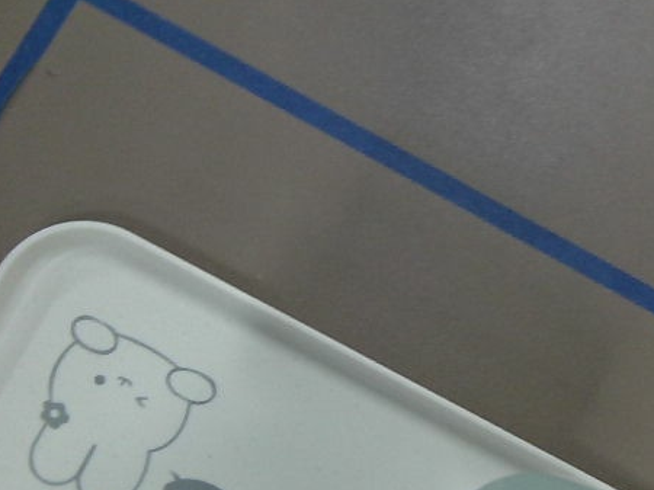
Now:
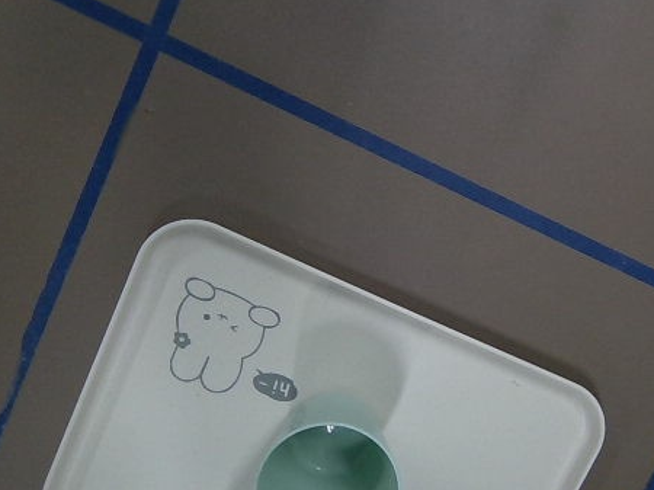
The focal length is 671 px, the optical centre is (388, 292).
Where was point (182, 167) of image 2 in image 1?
[91, 154]
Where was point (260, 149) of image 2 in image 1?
[210, 136]
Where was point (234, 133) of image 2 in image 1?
[174, 112]
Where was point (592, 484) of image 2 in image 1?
out of view
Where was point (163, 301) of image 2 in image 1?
[33, 352]
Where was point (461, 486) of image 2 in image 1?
out of view
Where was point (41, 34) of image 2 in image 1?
out of view
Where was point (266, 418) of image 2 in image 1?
out of view
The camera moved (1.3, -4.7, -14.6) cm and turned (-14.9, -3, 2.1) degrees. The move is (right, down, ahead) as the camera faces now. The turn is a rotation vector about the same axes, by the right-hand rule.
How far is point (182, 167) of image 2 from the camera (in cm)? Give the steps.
In image 1: (91, 154)
Lens distortion: small
With the camera's turn undone = (91, 154) rotated by (14.9, 3, -2.1) degrees = (99, -25)
Shift in y = -25 - 167 = -192 px
Pixels from centre = -25 - 292 = -317 px
Depth = (focal length * move down - pixels from centre * move ahead) / shift = (671 * (-4.7) - (-317) * (-14.6)) / (-192) = (-3153.7 - 4628.2) / (-192) = -7781.9 / (-192) = 40.5 cm
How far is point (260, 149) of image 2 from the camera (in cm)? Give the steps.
In image 1: (210, 136)
Lens distortion: small
With the camera's turn undone = (210, 136) rotated by (14.9, 3, -2.1) degrees = (222, -54)
Shift in y = -54 - 149 = -203 px
Pixels from centre = -54 - 292 = -346 px
Depth = (focal length * move down - pixels from centre * move ahead) / shift = (671 * (-4.7) - (-346) * (-14.6)) / (-203) = (-3153.7 - 5051.6) / (-203) = -8205.3 / (-203) = 40.4 cm
